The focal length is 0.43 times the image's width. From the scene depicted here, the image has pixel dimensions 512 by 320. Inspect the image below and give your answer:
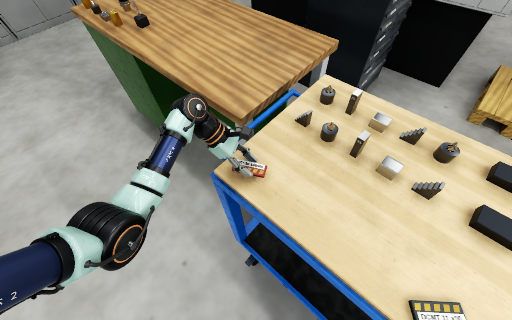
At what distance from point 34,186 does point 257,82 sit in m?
2.05

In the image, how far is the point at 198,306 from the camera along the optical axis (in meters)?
1.35

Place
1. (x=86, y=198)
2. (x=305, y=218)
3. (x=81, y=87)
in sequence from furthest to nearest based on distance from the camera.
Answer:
1. (x=81, y=87)
2. (x=86, y=198)
3. (x=305, y=218)

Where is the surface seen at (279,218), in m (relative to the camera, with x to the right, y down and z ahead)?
(0.062, 0.154, 0.610)

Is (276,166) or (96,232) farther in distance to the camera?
(276,166)

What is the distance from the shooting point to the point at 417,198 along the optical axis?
2.053 feet

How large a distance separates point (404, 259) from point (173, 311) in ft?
4.31

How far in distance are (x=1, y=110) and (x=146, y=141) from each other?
5.685 feet

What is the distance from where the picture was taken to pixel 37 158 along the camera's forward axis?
2.03 metres

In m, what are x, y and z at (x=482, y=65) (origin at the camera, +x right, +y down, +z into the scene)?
(2.444, -1.020, 2.501)

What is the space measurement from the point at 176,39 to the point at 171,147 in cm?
102.7

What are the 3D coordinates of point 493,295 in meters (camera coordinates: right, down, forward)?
(0.506, 0.289, 0.494)

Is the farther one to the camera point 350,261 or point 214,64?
point 214,64

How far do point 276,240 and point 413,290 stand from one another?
784 millimetres

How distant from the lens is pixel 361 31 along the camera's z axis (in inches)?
67.41

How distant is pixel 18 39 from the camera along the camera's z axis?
10.737 feet

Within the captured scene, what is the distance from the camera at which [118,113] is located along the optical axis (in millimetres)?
2312

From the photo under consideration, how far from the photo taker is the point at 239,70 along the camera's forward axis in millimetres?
1081

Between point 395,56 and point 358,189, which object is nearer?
point 358,189

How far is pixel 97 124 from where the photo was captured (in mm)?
2236

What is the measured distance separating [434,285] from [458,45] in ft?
7.88

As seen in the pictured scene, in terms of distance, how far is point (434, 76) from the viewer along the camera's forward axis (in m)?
2.29

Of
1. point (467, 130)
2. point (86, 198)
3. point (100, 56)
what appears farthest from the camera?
point (100, 56)
